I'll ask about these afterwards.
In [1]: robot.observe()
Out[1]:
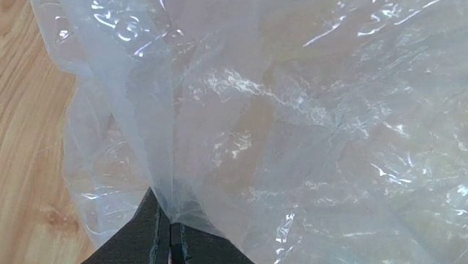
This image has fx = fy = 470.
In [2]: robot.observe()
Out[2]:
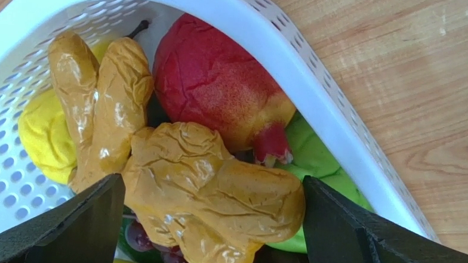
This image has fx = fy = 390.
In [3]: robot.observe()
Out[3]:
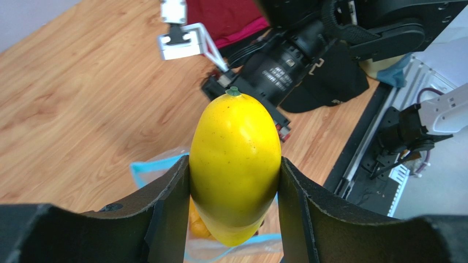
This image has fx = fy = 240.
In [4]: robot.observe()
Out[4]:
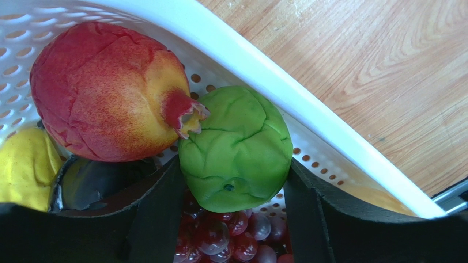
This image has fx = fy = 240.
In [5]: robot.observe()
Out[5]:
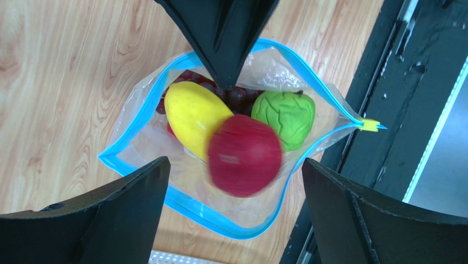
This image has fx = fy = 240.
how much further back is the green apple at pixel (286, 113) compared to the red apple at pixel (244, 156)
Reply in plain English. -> Looks like 1.7 inches.
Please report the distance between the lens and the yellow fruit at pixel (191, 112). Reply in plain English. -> I'd say 8.5 inches.
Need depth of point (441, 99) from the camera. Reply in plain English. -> Approximately 15.0 inches.
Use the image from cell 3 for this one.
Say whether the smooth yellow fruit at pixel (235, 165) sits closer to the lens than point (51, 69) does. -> Yes.
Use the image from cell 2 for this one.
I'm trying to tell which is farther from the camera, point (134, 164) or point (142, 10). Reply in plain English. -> Probably point (142, 10).
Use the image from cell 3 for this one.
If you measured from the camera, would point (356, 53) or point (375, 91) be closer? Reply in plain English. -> It's point (356, 53).
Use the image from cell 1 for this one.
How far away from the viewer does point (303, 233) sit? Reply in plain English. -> 12.1 inches or so.
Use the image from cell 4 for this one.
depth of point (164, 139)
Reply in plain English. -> About 4.3 inches.
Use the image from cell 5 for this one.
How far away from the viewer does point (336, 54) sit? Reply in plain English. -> 15.0 inches.
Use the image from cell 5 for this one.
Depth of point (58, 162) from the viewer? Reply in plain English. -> It's about 16.0 inches away.
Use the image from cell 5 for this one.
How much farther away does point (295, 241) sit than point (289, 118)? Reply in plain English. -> Roughly 7.8 inches farther from the camera.
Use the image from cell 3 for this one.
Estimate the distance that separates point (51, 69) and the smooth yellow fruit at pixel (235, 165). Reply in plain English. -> Somewhere around 22.0 inches.
